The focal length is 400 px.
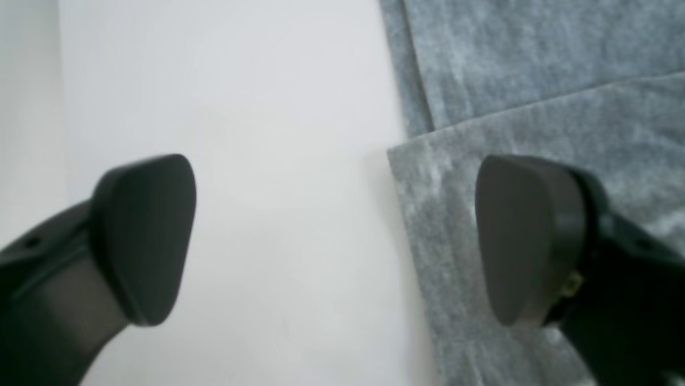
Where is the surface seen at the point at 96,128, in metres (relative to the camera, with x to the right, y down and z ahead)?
(-0.197, -0.052, 0.322)

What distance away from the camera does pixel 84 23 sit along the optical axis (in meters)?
0.33

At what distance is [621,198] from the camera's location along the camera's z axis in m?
0.17

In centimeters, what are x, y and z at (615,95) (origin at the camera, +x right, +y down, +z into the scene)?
(11.9, -4.2, 17.3)

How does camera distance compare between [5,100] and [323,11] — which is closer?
[323,11]

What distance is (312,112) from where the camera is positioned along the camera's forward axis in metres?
0.24

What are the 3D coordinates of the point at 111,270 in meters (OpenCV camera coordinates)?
(-0.042, 0.014, 0.073)

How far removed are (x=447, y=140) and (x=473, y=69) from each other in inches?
1.44

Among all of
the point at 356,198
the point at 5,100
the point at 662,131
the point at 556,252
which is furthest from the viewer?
the point at 5,100

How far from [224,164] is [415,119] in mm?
129

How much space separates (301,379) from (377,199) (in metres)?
0.12

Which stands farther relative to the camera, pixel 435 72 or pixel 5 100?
pixel 5 100

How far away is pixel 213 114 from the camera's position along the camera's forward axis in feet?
0.89

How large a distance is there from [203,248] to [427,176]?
158 millimetres

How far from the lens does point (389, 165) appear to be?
0.704 feet

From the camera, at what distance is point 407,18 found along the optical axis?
215 millimetres

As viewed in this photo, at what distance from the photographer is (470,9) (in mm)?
200

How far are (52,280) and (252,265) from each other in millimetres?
190

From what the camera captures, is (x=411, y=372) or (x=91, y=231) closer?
(x=91, y=231)

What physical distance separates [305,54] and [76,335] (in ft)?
0.67

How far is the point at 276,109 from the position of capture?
248 mm

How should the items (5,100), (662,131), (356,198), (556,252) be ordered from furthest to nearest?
(5,100), (356,198), (662,131), (556,252)

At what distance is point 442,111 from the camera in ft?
0.67
